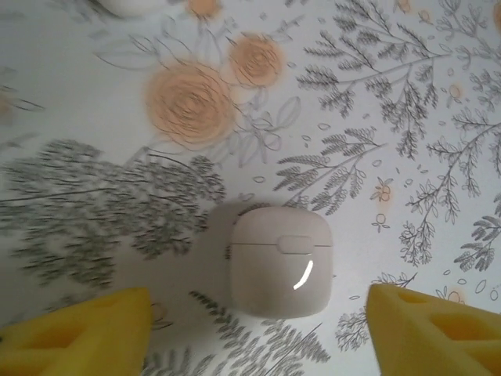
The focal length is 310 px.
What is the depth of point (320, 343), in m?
0.141
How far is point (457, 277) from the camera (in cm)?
17.3
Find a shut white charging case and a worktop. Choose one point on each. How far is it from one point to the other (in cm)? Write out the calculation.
Shut white charging case: at (280, 262), depth: about 11.9 cm
Worktop: at (407, 94), depth: about 18.5 cm
Gap in the image plane: about 12.0 cm
Depth gap = 18.5 - 11.9 = 6.6 cm
Distance = sqrt(gap in the image plane^2 + depth gap^2) = sqrt(12.0^2 + 6.6^2) = 13.7 cm
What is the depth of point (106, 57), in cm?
13.2
